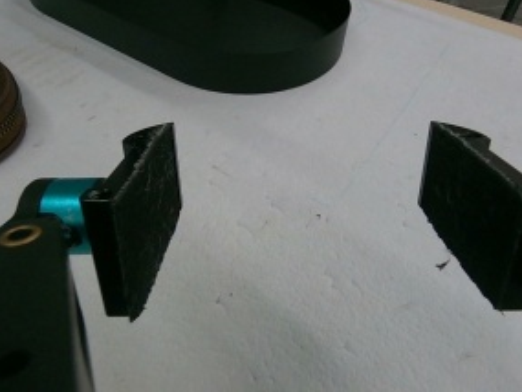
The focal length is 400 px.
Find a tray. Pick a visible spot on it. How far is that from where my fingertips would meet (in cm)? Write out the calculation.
Where the fingertips would meet: at (300, 194), depth ≈ 11.2 cm
Tray: at (228, 19), depth ≈ 32.6 cm
Ahead = object depth − fingertip depth = 32.6 − 11.2 = 21.4 cm
Right of the fingertips ≈ -4.2 cm
Down from the fingertips ≈ -13.1 cm
Total distance = √(ahead² + right² + down²) = √(21.4² + (-4.2)² + (-13.1)²) = 25.4 cm
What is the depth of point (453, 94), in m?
0.268
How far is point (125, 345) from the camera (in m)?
0.148
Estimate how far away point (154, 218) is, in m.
0.093
